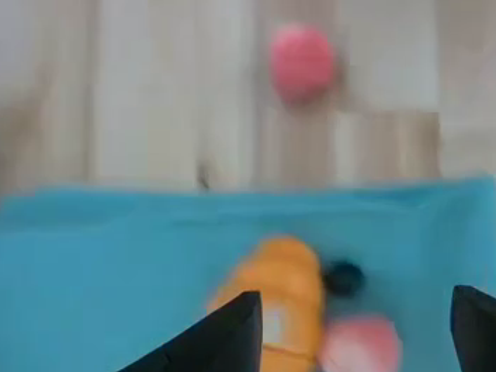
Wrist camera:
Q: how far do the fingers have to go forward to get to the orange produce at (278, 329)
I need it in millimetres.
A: 35 mm.
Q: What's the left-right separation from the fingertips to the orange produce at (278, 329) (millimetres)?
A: 21 mm left.
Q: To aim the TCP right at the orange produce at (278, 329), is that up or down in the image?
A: Down.
